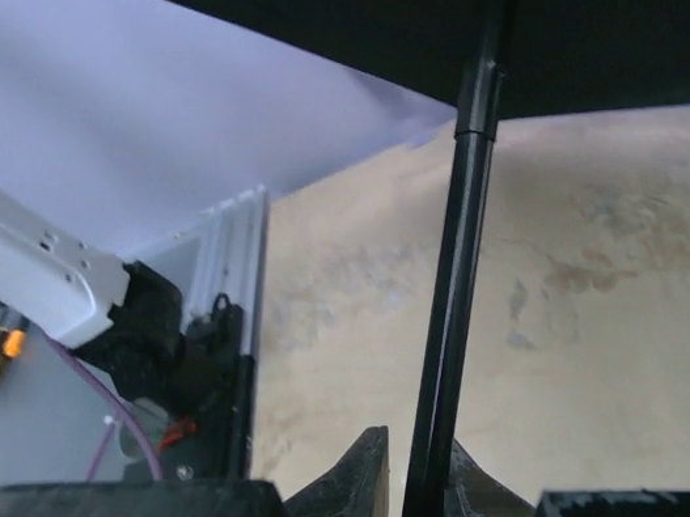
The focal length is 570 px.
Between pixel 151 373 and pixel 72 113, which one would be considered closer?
pixel 151 373

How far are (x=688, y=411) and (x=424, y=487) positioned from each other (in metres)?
0.329

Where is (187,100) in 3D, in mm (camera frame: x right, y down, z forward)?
(-175, -179, 678)

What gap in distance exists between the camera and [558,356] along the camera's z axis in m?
0.413

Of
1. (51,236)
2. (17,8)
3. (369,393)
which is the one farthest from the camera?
(17,8)

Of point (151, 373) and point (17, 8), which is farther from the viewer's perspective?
point (17, 8)

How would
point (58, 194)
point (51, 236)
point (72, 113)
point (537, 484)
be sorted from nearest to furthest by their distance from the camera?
point (537, 484) → point (51, 236) → point (72, 113) → point (58, 194)

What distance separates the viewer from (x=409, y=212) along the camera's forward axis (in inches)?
23.82

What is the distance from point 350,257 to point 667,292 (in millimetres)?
316

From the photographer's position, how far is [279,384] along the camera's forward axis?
54.2 cm

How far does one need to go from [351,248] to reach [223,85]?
23.7 centimetres

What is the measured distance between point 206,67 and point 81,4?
0.125 meters

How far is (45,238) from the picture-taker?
1.433ft

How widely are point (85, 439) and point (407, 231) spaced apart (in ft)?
1.307

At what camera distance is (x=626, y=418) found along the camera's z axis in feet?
1.178

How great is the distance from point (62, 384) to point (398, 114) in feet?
1.673

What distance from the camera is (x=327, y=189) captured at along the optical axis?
0.711 m

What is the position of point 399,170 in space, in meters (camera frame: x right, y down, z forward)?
(0.066, -0.102, 0.663)

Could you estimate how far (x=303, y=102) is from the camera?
26.75 inches

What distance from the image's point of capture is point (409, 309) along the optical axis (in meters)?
0.519

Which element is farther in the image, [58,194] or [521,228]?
[58,194]

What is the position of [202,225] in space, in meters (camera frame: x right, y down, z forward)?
(-0.186, -0.043, 0.787)

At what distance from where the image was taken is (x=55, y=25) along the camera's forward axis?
2.023 ft
